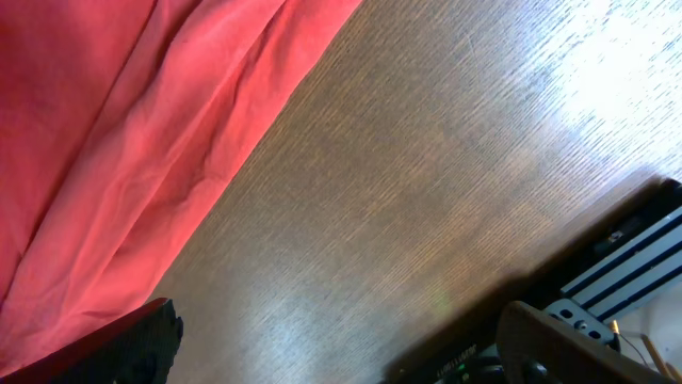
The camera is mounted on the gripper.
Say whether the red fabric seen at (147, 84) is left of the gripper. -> Yep
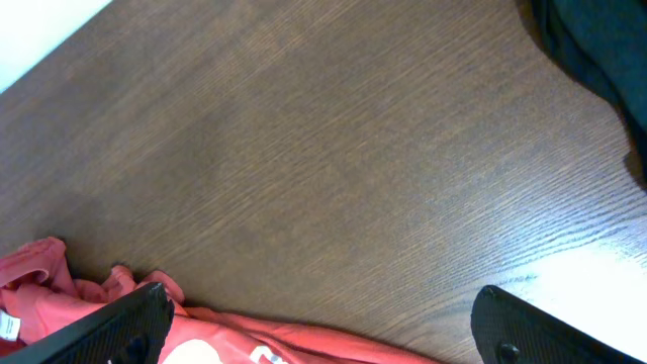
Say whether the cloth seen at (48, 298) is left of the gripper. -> Yep
